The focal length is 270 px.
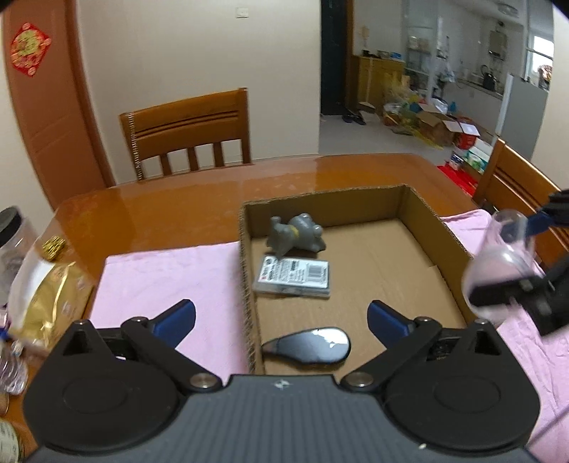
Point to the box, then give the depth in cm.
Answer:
(432,221), 31.5 cm

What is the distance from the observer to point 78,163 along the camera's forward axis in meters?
1.41

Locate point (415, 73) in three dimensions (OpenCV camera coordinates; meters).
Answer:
(2.026, -2.504, 3.041)

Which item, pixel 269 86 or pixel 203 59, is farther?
pixel 269 86

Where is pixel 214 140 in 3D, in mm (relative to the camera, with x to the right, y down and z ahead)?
(-199, -296, 742)

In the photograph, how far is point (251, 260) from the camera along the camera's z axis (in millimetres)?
328

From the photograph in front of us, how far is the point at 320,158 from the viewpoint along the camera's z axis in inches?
23.36

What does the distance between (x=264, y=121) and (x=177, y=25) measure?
1030 mm

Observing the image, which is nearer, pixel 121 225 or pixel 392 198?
pixel 392 198

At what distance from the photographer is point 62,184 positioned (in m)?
1.21

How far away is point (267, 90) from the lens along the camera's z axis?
175.1cm

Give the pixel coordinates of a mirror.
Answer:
[308, 346]

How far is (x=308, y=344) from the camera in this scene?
0.795 feet

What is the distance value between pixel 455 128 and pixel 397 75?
122.9cm

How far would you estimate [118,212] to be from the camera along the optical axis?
0.46 meters

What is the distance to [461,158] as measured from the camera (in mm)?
1480

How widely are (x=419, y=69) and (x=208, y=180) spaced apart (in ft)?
13.34

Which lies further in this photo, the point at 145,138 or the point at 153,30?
the point at 153,30

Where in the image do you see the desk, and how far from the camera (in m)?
(178,203), 0.472 m

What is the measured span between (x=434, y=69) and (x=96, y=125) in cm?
413.1
